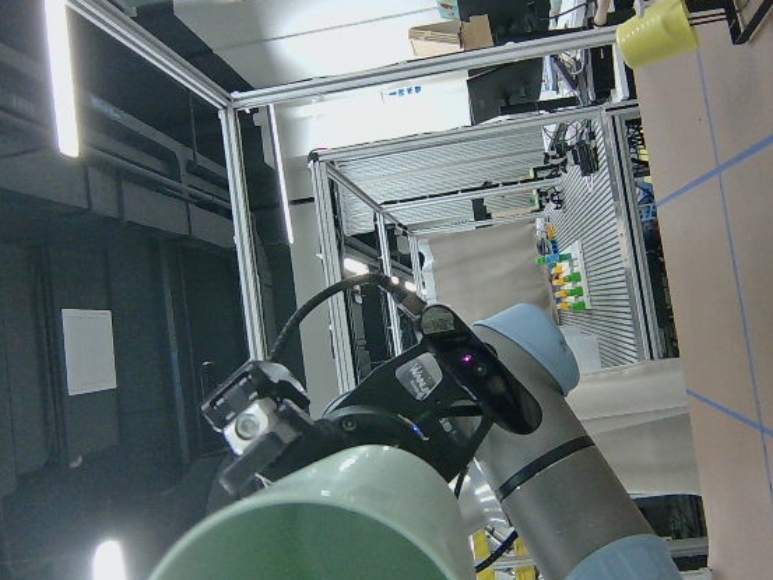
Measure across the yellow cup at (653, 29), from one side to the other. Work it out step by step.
Physical span ~ 6.0 cm
Edges: (647, 10), (663, 58)
Apparent span = sqrt((663 - 647)**2 + (58 - 10)**2) = 51 px
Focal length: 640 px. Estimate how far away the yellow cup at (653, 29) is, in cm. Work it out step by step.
Distance from the camera = focal length * physical span / apparent span = 640 * 6.0 / 51 = 75.3 cm
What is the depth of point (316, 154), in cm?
214.2
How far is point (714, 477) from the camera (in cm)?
128.4
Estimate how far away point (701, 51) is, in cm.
99.2
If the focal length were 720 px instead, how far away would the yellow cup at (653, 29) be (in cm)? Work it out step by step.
Distance from the camera = focal length * physical span / apparent span = 720 * 6.0 / 51 = 84.7 cm
